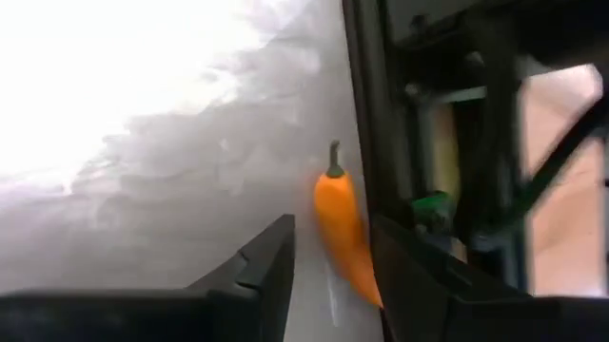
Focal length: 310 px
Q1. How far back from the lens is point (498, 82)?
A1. Around 9.5 centimetres.

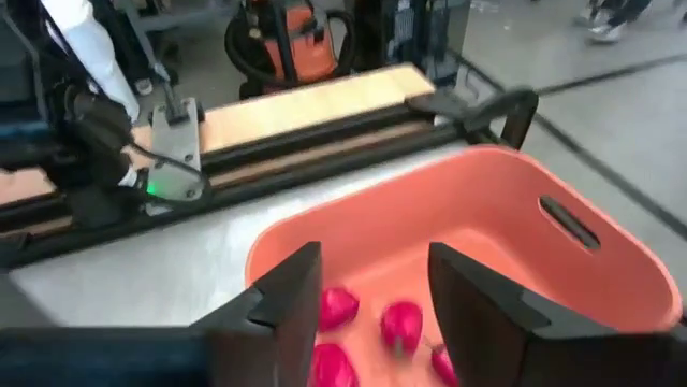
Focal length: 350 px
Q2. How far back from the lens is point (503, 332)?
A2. Around 6.6 centimetres.

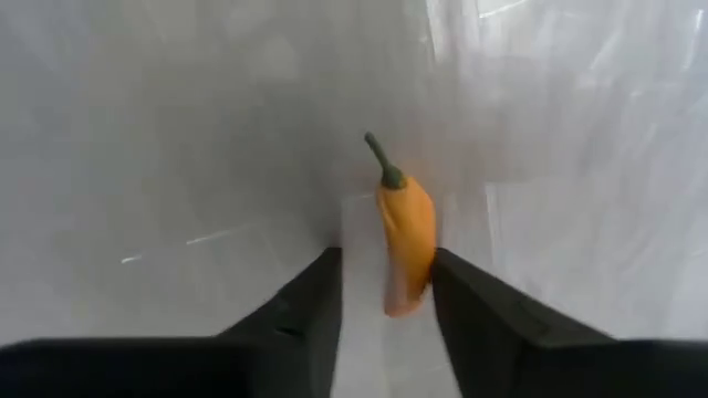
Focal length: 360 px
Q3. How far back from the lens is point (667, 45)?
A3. Around 8.4 centimetres.

